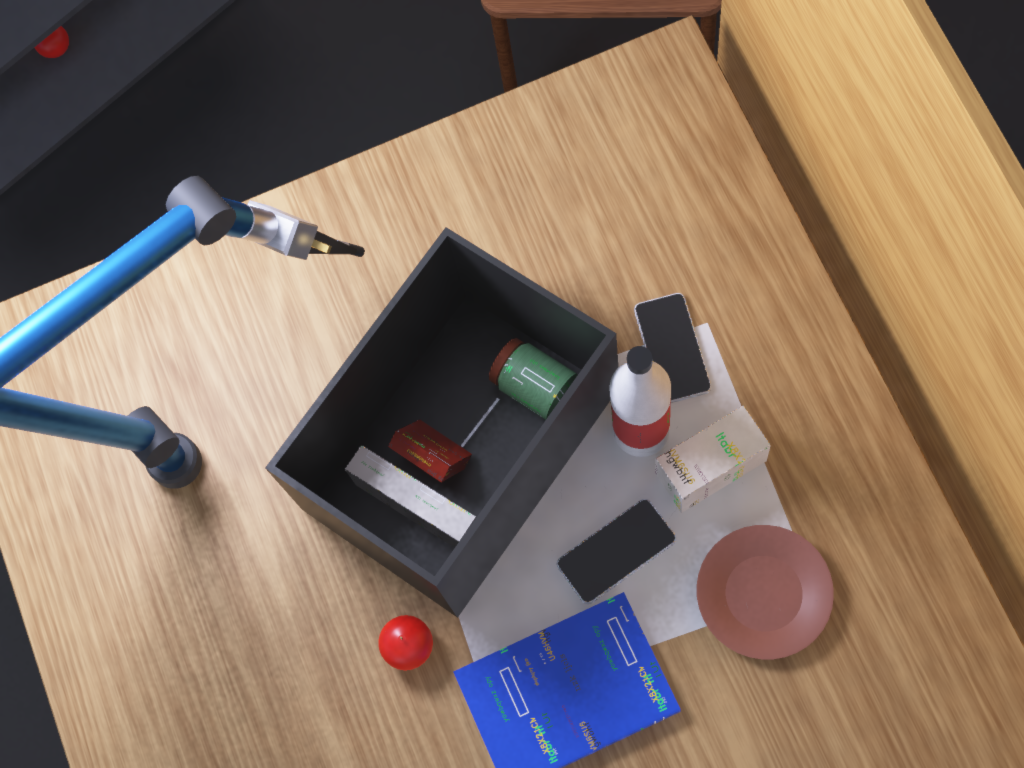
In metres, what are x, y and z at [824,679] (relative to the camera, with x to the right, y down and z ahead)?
(0.397, 0.375, 2.062)

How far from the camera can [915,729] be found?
80.09 inches

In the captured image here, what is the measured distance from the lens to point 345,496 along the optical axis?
2.185 meters

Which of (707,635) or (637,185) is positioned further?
(637,185)

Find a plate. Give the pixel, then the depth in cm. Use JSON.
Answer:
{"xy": [765, 592], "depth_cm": 209.8}

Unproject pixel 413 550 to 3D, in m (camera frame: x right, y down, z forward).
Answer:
(-0.131, 0.221, 2.155)

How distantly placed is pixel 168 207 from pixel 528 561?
0.664 metres

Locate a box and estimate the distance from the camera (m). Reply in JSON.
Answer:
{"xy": [409, 496], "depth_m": 2.088}

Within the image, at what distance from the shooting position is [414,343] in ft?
7.147

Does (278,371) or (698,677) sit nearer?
(698,677)

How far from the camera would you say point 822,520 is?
2.125 meters

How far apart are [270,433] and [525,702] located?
511 mm

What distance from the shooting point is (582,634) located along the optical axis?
6.837 ft

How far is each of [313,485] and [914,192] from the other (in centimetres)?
85.2

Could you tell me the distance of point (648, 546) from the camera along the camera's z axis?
2125 millimetres

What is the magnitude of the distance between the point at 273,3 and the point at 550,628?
186.6 centimetres

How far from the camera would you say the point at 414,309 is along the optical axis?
6.895 ft

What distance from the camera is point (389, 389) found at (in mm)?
2195

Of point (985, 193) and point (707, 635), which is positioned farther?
point (707, 635)
